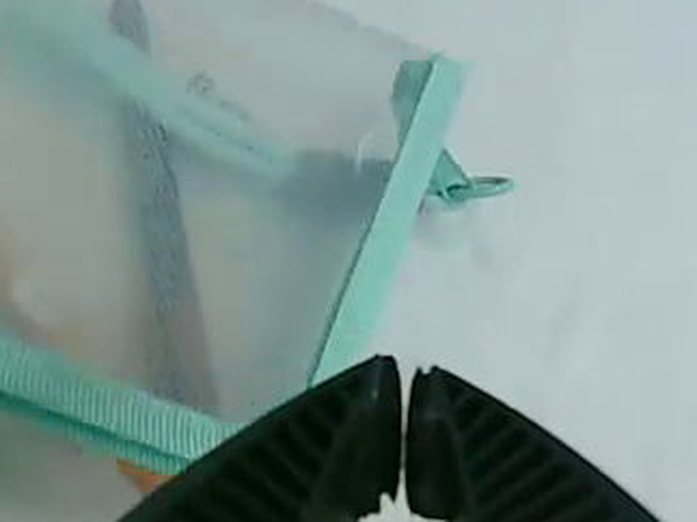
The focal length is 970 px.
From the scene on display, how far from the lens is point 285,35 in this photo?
1.059ft

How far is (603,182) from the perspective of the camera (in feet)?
1.049

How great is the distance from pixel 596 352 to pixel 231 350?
4.21 inches

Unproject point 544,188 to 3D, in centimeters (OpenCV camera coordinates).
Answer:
(6.4, -2.4, 31.3)

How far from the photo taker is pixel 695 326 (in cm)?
29.7

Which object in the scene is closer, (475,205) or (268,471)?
(268,471)

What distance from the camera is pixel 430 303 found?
0.283 metres

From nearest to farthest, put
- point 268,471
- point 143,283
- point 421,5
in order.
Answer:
point 268,471, point 143,283, point 421,5

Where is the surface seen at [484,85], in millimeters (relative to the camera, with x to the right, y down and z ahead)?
(47, -61, 331)

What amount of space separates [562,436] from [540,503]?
0.567 ft

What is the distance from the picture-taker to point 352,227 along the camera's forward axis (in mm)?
291

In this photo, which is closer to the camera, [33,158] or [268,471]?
[268,471]

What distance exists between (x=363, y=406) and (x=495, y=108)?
0.219 m

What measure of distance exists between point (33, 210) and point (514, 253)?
13.8 cm

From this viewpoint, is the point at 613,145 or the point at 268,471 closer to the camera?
the point at 268,471

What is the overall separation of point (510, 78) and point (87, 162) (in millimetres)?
144

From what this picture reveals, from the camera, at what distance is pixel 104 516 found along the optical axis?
0.779ft

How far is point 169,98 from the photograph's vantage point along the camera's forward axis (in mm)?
301

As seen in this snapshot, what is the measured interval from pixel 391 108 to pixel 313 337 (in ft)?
0.286

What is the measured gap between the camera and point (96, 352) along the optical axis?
0.256 metres

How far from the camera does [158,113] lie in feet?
0.975

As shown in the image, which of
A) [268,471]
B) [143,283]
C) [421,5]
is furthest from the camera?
[421,5]

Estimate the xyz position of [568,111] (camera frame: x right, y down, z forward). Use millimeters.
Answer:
(77, -52, 333)
